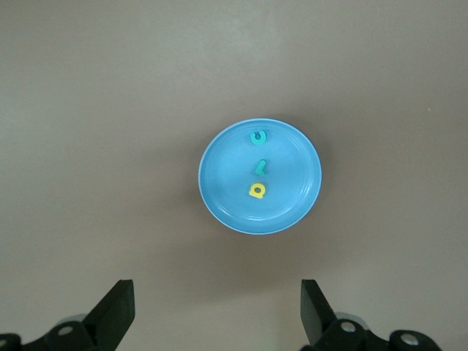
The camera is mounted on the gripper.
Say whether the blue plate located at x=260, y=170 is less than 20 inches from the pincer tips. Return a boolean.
True
